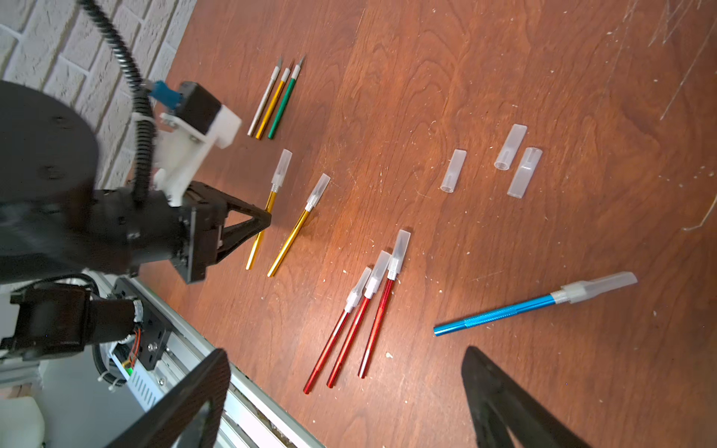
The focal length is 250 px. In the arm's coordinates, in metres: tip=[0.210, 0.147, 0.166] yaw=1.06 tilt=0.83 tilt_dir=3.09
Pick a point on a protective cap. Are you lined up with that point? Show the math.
Protective cap: pixel (531, 157)
Going straight down, the gripper lands at: (422, 321)
Gap right in the picture ≈ 0.102 m
Gap up in the picture ≈ 0.129 m
Picture right, in the arm's axes = (cos(yaw), sin(yaw)) = (cos(1.06), sin(1.06)) = (0.489, 0.872)
Picture up, in the arm's axes = (-sin(yaw), cos(yaw)) = (-0.872, 0.489)
Move = gap right * picture right + gap up * picture up = 0.102 * (0.489, 0.872) + 0.129 * (-0.872, 0.489) = (-0.063, 0.152) m
New position = tip + move = (0.210, 0.147) + (-0.063, 0.152) = (0.147, 0.299) m
Distance to move = sqrt((-0.063)^2 + 0.152^2) = 0.165 m
Lined up (within 0.02 m)? 0.165 >= 0.02, so no
